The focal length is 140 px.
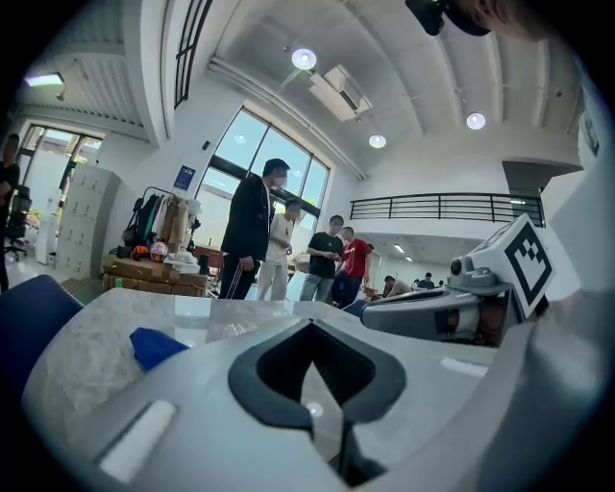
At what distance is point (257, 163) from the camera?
127.42 inches

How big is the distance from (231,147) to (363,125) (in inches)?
161.04

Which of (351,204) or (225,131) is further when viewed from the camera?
(351,204)

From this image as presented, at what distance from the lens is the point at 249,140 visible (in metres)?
3.010

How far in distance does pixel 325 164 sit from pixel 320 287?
14.187 feet

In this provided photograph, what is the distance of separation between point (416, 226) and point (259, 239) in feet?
13.156

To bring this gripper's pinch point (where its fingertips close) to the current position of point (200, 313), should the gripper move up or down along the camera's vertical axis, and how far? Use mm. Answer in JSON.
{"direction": "down", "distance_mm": 188}

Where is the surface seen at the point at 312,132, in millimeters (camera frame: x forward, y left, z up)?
(3549, -117, 3325)

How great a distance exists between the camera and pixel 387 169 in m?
4.319

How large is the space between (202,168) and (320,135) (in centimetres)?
331.7

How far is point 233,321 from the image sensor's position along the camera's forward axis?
1.491 ft

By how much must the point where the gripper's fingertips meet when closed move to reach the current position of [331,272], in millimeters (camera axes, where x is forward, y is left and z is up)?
(1889, -305, -310)

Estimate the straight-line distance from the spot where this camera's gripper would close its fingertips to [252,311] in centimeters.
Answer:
57.1

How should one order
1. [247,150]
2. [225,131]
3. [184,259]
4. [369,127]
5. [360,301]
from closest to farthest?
[360,301] → [184,259] → [225,131] → [247,150] → [369,127]

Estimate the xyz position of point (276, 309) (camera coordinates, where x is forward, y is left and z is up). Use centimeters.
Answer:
(66.1, 15.7, -30.8)

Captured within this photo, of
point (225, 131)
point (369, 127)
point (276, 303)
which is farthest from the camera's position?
point (369, 127)

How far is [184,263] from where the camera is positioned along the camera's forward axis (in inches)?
56.33

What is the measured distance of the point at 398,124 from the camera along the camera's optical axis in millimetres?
3299

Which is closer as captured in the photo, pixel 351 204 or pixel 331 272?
pixel 331 272

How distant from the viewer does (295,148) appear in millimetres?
3891

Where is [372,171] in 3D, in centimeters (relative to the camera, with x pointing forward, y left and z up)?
(478.8, -236.9, 280.8)

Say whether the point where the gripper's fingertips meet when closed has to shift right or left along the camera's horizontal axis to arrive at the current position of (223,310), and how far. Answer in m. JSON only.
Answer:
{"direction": "left", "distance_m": 0.349}

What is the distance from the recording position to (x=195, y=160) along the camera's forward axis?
2156mm

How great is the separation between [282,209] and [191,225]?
2273 mm

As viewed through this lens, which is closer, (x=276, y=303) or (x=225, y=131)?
(x=276, y=303)

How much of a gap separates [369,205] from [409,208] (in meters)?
1.367

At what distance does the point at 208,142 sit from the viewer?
221.1 cm
